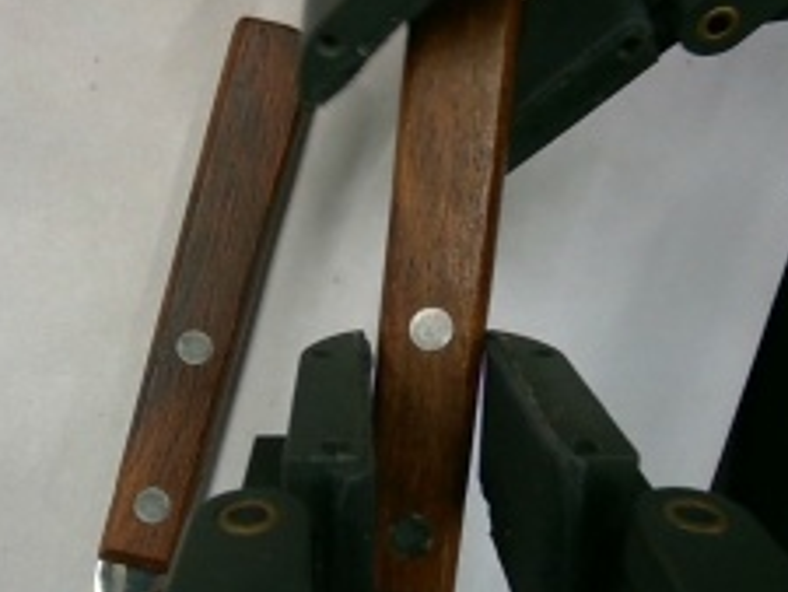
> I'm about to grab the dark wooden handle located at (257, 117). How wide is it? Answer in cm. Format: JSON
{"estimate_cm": 1.5}
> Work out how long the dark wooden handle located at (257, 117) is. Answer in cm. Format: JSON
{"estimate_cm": 9.7}
